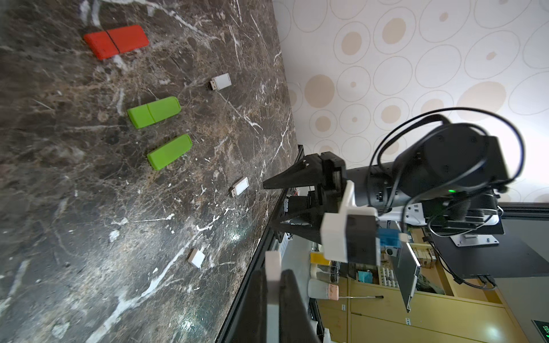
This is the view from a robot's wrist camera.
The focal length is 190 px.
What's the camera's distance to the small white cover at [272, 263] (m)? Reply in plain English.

The estimated depth of the small white cover at [272, 263] from the camera is 0.093 metres.

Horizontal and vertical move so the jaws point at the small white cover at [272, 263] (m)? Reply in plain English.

To aim the arm at the small white cover at [272, 263], jog it 0.000 metres right and 0.009 metres up.

